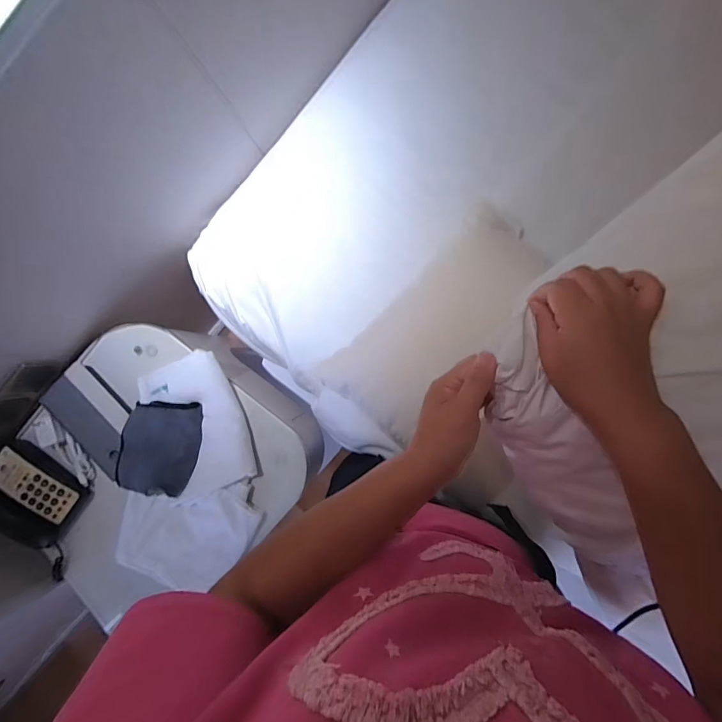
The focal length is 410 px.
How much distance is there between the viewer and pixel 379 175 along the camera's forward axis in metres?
0.792

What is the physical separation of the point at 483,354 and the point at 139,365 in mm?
710

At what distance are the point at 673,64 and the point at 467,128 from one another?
350 millimetres

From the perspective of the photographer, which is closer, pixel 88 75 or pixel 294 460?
pixel 88 75

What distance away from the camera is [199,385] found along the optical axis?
0.776 m

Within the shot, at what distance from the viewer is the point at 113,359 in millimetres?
815

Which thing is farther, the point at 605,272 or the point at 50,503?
the point at 50,503

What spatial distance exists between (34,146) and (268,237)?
1.242 ft

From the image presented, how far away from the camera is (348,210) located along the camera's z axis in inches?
31.61

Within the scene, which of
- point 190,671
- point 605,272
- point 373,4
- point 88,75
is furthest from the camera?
point 373,4

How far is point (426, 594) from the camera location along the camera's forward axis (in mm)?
314

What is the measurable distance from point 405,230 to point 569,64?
0.406 metres

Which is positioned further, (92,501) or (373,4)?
(92,501)

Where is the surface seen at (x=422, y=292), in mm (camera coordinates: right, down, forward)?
(101, -114, 680)

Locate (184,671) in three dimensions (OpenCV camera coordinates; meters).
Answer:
(-0.112, 0.198, 0.261)

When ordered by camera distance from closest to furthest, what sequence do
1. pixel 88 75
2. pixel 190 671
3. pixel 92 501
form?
1. pixel 190 671
2. pixel 88 75
3. pixel 92 501

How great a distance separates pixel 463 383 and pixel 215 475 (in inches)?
23.39

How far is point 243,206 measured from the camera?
2.767 ft

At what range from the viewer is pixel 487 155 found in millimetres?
787

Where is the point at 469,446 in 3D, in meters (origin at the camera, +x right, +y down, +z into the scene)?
(0.097, 0.076, 0.367)

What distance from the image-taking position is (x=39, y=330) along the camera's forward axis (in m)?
0.838

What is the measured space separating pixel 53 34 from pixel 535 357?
0.599 m

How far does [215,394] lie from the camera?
2.575 ft
